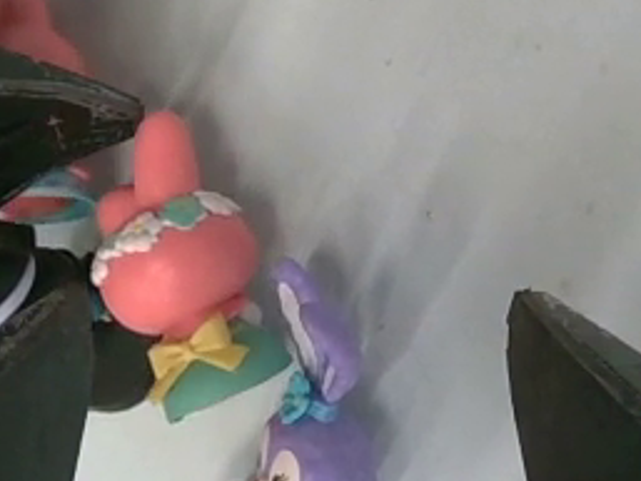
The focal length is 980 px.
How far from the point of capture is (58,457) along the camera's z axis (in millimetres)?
131

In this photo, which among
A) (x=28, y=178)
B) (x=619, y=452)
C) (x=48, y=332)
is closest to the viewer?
(x=619, y=452)

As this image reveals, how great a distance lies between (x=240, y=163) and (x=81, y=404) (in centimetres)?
14.3

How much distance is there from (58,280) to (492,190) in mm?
115

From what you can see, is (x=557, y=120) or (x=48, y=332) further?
(x=557, y=120)

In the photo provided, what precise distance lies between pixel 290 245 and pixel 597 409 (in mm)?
175

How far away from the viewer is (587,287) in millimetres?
247

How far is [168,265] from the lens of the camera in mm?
246

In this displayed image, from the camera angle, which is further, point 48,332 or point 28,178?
point 28,178

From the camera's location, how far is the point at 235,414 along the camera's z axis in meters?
0.280

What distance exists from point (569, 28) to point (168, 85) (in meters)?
0.116

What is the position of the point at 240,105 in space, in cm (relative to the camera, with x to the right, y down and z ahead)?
(-2.3, -3.9, 27.9)

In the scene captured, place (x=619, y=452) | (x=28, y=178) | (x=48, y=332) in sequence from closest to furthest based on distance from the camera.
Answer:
(x=619, y=452) → (x=48, y=332) → (x=28, y=178)

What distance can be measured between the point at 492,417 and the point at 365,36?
0.352 feet

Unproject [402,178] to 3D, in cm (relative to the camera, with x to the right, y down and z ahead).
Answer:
(2.2, -1.7, 26.3)

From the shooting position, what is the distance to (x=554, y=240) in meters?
0.249

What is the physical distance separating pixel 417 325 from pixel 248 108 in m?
0.078

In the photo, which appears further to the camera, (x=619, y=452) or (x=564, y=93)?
(x=564, y=93)

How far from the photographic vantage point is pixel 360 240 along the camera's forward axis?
267 millimetres

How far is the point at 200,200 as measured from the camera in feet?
0.828

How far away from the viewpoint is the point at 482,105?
0.256 metres

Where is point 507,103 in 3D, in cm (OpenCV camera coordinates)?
(4.9, -3.6, 25.3)

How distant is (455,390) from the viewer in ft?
0.847
